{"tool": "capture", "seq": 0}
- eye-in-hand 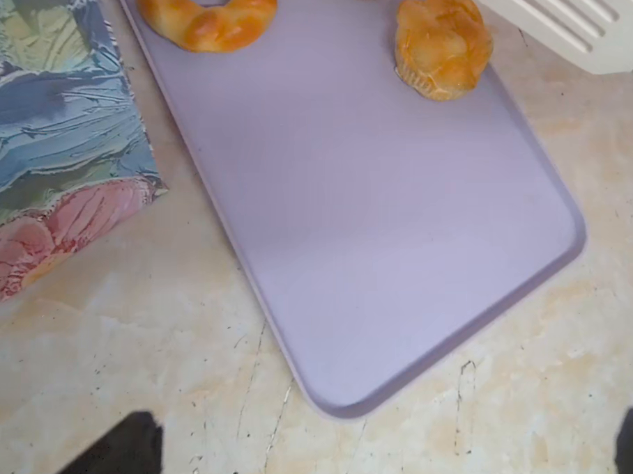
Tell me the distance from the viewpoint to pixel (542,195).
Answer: 38.4 centimeters
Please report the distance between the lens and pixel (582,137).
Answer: 41.1 centimeters
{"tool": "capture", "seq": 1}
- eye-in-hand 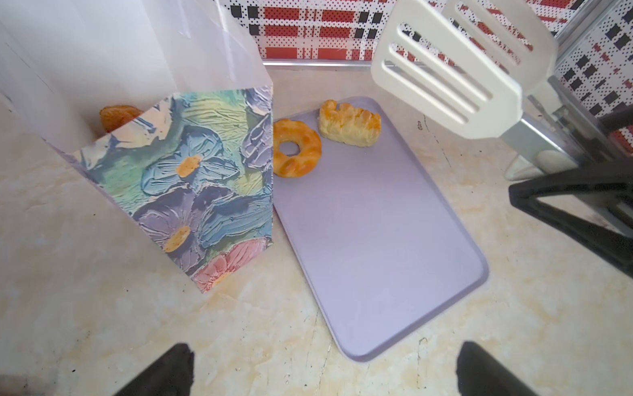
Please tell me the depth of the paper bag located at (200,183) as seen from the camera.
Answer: 21.6 centimeters
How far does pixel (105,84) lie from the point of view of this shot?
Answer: 29.7 centimeters
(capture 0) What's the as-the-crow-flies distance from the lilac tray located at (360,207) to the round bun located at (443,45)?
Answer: 13.8 centimeters
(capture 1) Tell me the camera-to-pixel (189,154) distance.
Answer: 18.8 centimeters
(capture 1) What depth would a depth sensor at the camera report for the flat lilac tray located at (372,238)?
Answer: 41.7 centimeters
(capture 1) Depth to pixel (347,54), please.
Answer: 64.0 centimeters
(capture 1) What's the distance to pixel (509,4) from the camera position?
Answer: 17.3 centimeters
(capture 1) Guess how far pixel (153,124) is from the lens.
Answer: 15.2 centimeters
